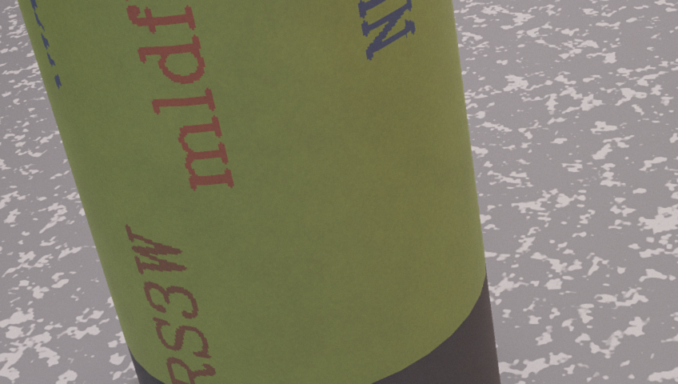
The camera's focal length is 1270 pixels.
What's the distance from my viewpoint to the spot at pixel [452, 160]?

229 millimetres

So how far away from us is the spot at pixel [200, 70] in this picture?

197 millimetres

What's the spatial distance between the spot at pixel [438, 338] and the spot at pixel [301, 119]?

58 millimetres

What depth would a depth sensor at the camera report for the spot at pixel [231, 17]?

192 millimetres

Is it the case that the spot at pixel [544, 286] lies farther from the camera than the spot at pixel [301, 119]?

Yes

